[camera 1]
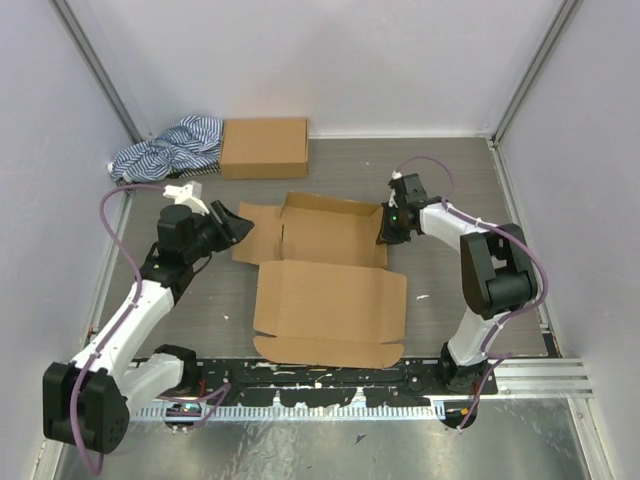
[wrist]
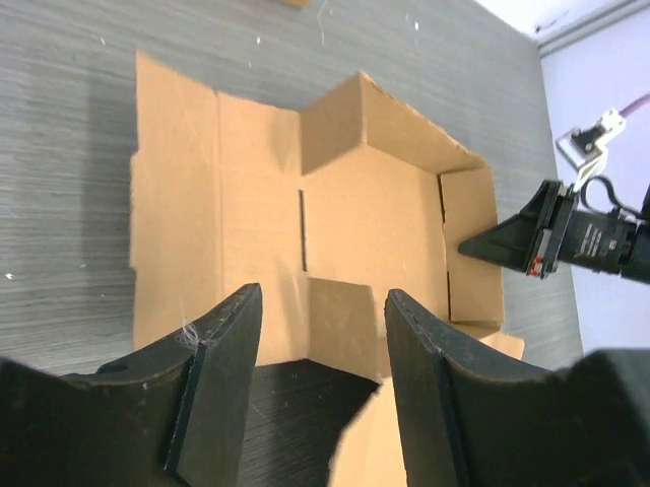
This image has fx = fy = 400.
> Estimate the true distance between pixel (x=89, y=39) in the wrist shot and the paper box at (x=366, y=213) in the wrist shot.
About 10.1 inches, straight-line.
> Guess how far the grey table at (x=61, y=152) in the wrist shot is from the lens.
Roughly 9.7 inches from the viewpoint.
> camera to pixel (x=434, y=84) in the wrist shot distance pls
20.5 inches.
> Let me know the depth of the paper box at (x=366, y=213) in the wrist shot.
The camera is 15.3 inches from the paper box at (x=366, y=213) in the wrist shot.
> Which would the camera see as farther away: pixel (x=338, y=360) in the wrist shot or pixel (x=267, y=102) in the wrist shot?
Pixel (x=267, y=102) in the wrist shot is farther.
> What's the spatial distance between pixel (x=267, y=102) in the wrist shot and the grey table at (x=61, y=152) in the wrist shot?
I'd say 6.6 inches.
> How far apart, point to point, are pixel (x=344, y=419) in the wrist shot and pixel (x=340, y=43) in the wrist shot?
It's about 14.8 inches.
